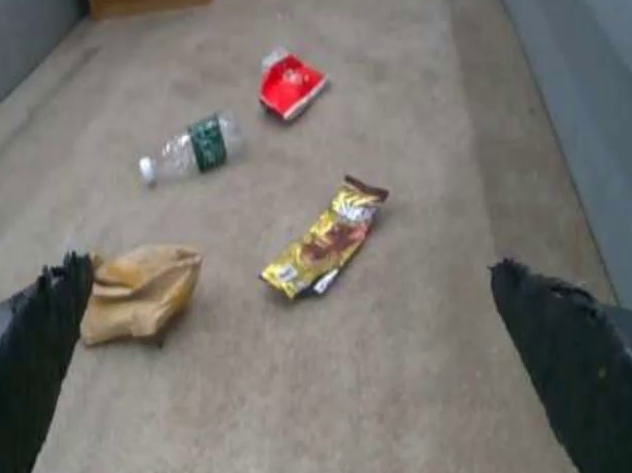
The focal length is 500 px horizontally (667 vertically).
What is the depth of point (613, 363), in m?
0.087
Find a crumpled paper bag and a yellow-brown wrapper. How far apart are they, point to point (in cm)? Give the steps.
Crumpled paper bag: pixel (138, 292), depth ≈ 62.0 cm
Yellow-brown wrapper: pixel (327, 238), depth ≈ 68.4 cm
Difference in the image plane ≈ 25.1 cm
Depth difference = 68.4 - 62.0 = 6.4 cm
Distance = sqrt(difference in the image plane^2 + depth difference^2) = sqrt(25.1^2 + 6.4^2) = 25.9 cm
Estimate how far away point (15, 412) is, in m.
0.084
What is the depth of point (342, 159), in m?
0.828
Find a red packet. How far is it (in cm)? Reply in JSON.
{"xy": [291, 85], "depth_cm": 95.2}
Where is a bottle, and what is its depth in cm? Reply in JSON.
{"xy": [193, 149], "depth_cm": 85.7}
